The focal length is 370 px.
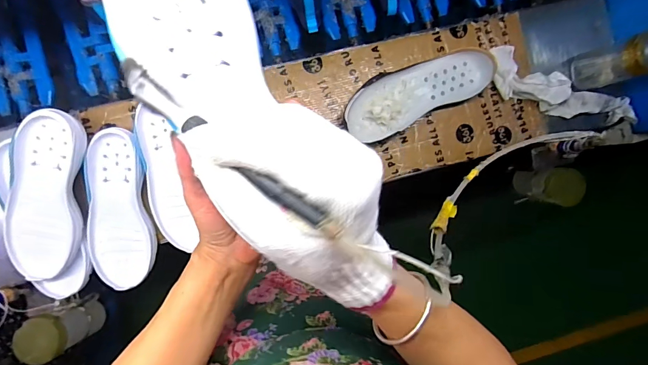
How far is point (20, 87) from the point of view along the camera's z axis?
612 millimetres

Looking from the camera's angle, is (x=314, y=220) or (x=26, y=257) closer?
(x=314, y=220)

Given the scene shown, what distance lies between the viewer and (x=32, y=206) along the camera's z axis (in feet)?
1.761

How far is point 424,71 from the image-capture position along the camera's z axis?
620 mm

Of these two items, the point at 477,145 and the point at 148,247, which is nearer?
the point at 148,247

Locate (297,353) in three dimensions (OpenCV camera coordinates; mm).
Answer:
(-21, 137, 298)

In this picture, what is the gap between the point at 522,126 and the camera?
66.5cm

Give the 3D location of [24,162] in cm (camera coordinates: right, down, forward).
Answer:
(-41.7, -2.8, 51.9)

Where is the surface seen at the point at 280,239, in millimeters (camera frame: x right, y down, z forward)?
(-23, 31, 203)

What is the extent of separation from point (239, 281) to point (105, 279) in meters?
0.351

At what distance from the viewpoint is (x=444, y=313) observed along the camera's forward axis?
28.6 cm

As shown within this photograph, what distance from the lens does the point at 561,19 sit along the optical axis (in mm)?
680

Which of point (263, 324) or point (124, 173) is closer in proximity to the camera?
point (263, 324)

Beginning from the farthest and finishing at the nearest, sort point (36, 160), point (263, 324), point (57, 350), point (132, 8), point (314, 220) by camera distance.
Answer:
point (57, 350) > point (36, 160) > point (263, 324) > point (132, 8) > point (314, 220)

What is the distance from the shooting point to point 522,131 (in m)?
0.666

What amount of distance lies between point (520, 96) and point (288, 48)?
0.422m

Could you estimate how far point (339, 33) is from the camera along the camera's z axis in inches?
26.13

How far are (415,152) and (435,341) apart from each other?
409mm

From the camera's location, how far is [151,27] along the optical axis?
0.767ft

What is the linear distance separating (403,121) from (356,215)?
1.505ft

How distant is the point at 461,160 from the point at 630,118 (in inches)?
13.39

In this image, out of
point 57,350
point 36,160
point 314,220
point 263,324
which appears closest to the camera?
point 314,220

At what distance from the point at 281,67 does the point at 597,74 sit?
57.4 centimetres
